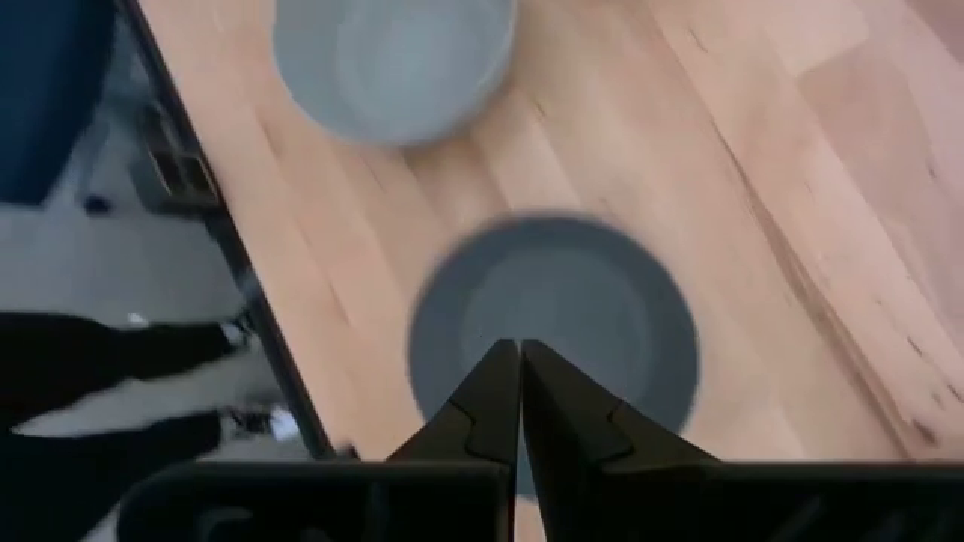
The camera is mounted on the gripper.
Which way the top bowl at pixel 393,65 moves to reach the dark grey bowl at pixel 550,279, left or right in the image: right.
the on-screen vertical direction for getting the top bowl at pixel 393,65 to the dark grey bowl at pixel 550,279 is down
